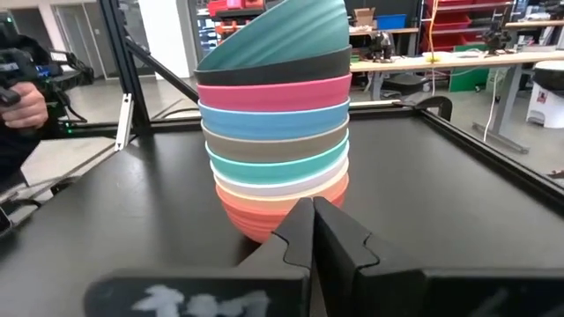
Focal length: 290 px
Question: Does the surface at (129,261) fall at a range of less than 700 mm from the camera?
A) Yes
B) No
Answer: A

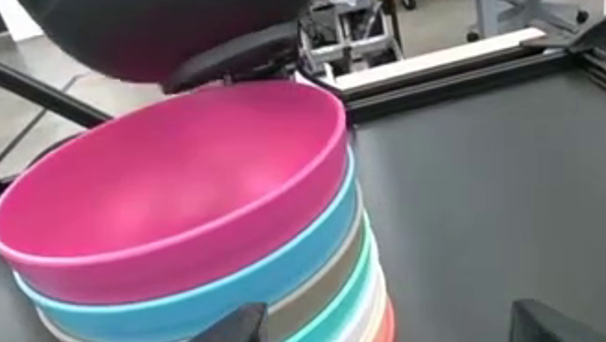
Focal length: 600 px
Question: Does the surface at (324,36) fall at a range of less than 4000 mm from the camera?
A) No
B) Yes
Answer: B

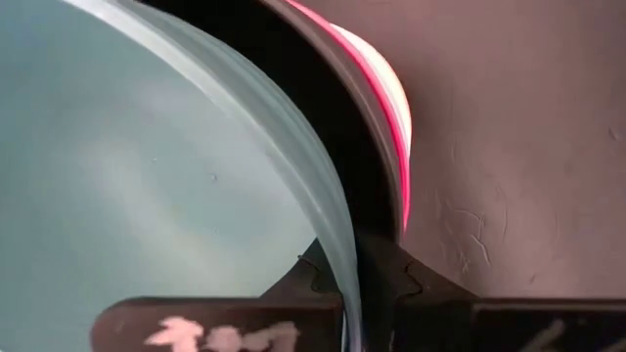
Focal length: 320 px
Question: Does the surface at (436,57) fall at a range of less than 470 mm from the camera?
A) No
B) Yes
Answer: B

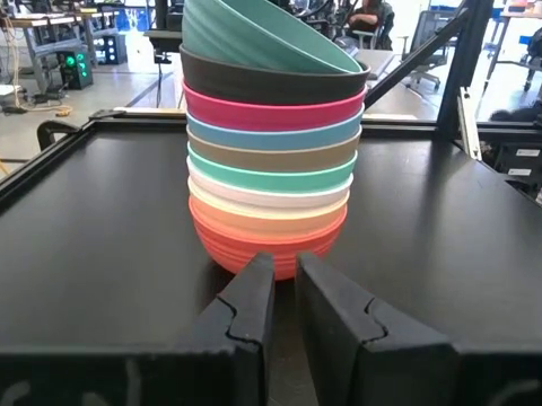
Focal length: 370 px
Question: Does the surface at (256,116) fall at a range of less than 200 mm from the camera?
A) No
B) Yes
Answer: A

